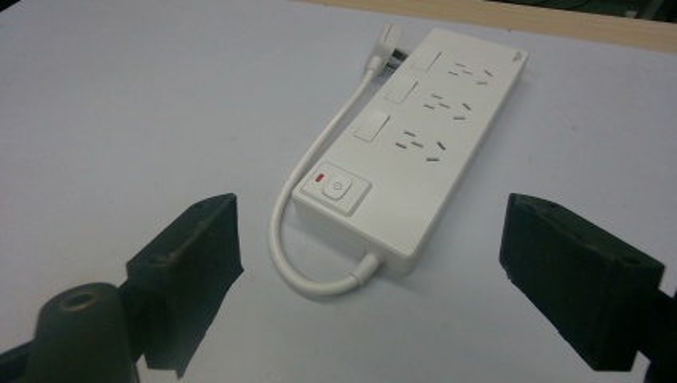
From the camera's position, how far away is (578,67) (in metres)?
0.303

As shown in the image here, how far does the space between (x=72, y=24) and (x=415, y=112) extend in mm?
440

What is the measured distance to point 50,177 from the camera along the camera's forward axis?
0.278 metres

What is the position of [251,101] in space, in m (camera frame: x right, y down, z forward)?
(-0.078, -0.081, 0.312)

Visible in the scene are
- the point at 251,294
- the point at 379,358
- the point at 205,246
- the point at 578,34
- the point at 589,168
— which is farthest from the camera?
the point at 578,34

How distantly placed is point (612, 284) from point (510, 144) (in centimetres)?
21.6

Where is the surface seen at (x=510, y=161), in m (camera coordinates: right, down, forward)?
(0.125, -0.021, 0.251)

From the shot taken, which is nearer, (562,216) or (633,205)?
(562,216)

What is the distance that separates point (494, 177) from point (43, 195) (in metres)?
0.341

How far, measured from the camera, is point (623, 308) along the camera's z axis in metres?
0.066

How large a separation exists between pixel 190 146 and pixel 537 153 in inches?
10.65

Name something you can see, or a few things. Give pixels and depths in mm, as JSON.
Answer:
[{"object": "plug", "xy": [390, 40], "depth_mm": 293}]

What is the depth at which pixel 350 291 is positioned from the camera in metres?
0.207

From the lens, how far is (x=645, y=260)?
6.5cm

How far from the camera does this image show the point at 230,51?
1.180ft

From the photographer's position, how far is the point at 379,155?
232 millimetres

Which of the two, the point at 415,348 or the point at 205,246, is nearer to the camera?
the point at 205,246

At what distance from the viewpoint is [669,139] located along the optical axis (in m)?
0.252
